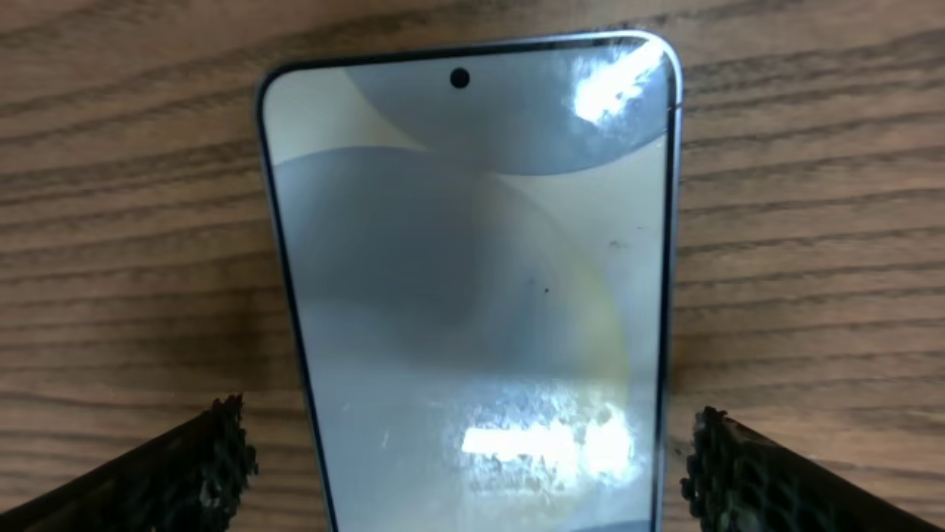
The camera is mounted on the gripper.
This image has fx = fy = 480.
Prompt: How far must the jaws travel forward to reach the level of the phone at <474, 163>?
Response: Still 0.6 inches.

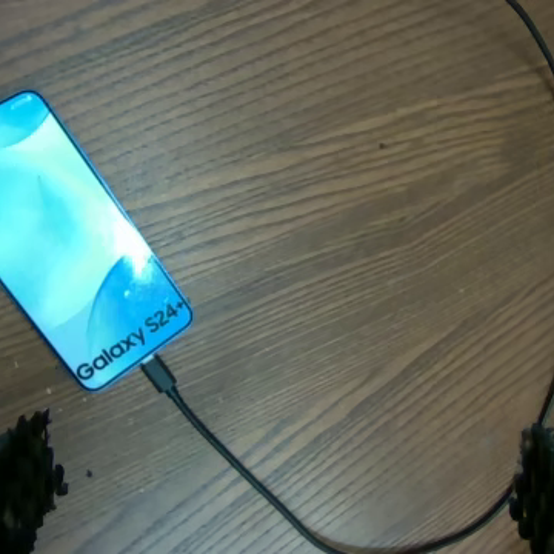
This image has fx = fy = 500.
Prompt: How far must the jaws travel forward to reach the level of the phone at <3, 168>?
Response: Still 7.5 inches.

